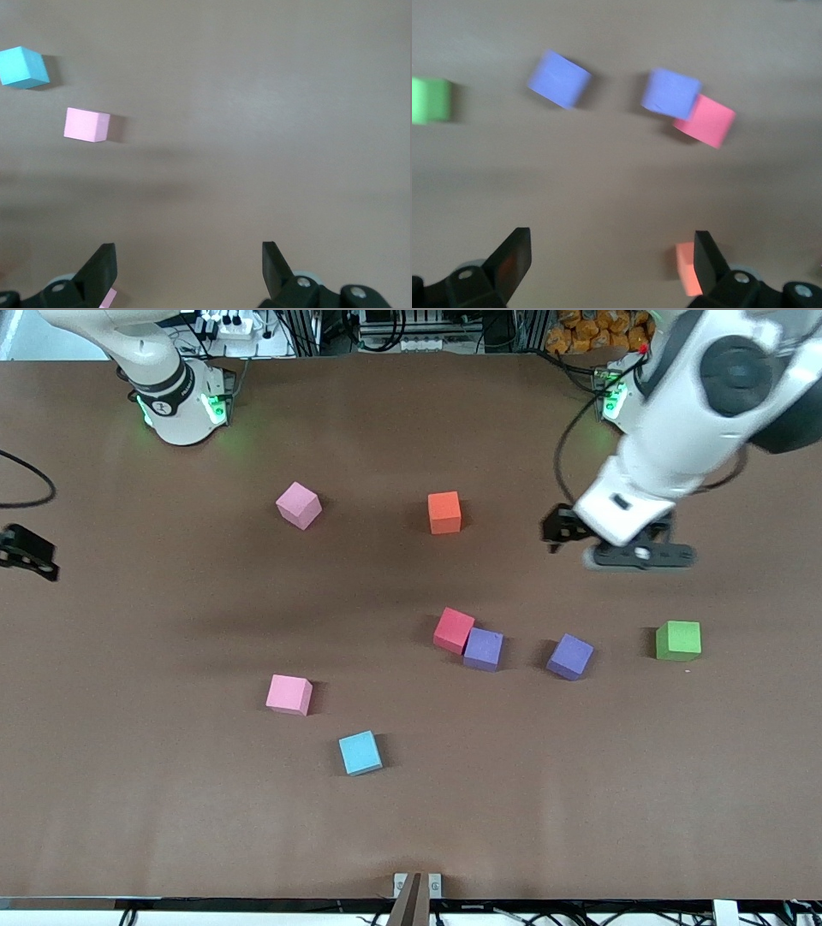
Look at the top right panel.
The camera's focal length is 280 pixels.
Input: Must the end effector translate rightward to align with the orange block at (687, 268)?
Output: yep
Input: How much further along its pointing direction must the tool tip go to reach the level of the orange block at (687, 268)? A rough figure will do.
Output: ~28cm
